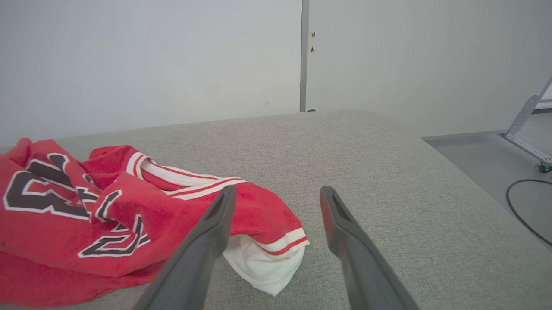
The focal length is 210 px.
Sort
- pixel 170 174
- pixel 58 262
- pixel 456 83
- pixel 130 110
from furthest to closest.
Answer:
pixel 456 83, pixel 130 110, pixel 170 174, pixel 58 262

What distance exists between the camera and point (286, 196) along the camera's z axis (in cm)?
24.6

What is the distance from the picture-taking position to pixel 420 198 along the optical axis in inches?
9.56

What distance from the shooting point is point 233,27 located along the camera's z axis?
19.93 inches

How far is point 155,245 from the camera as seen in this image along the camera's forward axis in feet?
0.491

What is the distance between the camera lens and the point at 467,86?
74.0 cm

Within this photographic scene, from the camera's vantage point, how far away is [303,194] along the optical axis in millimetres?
248

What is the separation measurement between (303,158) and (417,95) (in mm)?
671

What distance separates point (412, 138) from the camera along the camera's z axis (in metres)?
0.356

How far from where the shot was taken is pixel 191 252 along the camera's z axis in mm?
72

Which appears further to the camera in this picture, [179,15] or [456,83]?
[456,83]

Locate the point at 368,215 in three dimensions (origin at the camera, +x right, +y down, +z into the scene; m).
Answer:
(0.098, 0.063, 0.223)

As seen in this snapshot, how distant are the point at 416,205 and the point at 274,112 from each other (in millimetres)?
483

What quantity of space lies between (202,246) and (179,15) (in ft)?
1.846

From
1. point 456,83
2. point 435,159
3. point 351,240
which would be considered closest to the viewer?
point 351,240

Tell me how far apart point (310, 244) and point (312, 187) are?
7.4cm

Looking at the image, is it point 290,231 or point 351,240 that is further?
point 290,231

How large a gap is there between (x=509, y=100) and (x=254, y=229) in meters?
1.164

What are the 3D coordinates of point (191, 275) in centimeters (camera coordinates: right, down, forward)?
(-2.6, 3.8, 6.7)

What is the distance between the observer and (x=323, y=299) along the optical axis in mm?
165

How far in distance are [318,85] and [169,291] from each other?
690mm

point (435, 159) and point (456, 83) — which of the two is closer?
point (435, 159)

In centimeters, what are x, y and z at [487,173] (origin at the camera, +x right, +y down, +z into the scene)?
(79.4, 6.8, 77.3)
